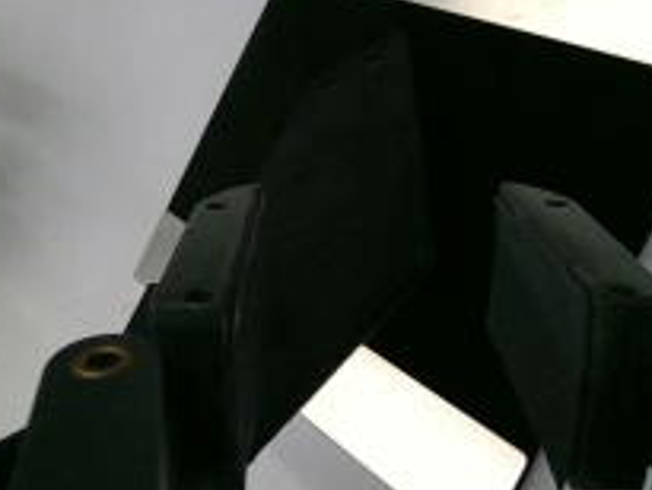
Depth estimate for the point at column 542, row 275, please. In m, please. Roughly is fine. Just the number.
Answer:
0.09
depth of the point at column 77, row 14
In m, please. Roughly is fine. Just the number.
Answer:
0.33
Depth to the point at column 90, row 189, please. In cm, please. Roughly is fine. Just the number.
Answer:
30
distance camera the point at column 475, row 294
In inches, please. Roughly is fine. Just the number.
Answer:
8
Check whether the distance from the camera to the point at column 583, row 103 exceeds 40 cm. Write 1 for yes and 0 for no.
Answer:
0
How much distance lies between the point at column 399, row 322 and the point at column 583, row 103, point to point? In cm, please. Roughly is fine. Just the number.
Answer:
8
